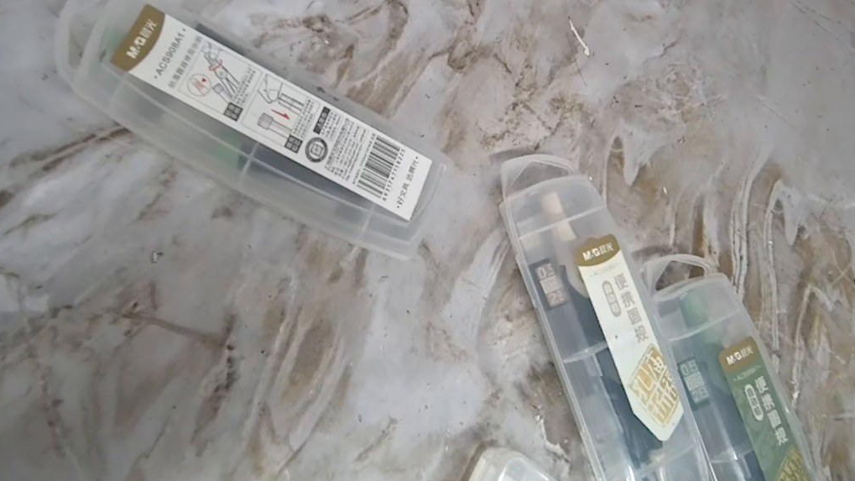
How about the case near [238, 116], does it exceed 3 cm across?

yes

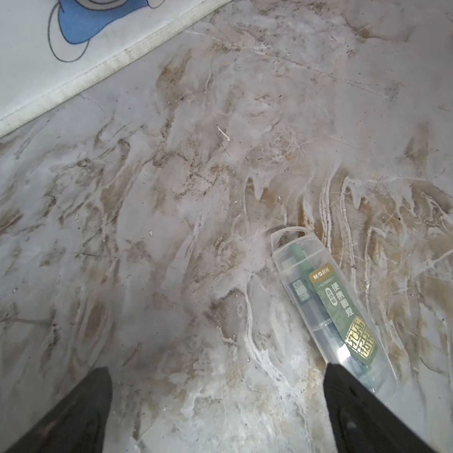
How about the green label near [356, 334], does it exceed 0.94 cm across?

yes

